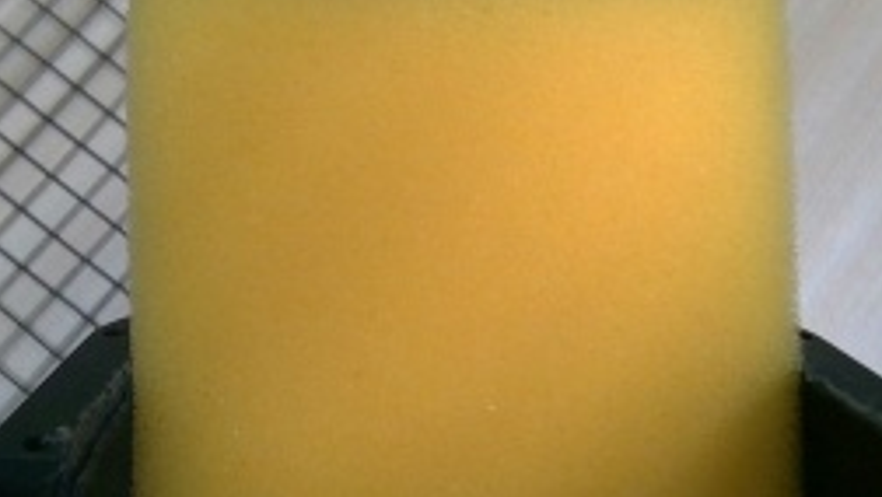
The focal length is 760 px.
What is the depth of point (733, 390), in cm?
7.7
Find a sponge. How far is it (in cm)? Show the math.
Location: (460, 344)
Edge pixels: (133, 347), (794, 341)
Size in the image = √((794 - 133)² + (347 - 341)²) = 661 px
True size ≈ 6.8 cm
Distance = focal length × true size / size in the image = 760 × 6.8 / 661 = 7.8 cm
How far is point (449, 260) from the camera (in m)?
0.08
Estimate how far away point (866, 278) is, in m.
0.23
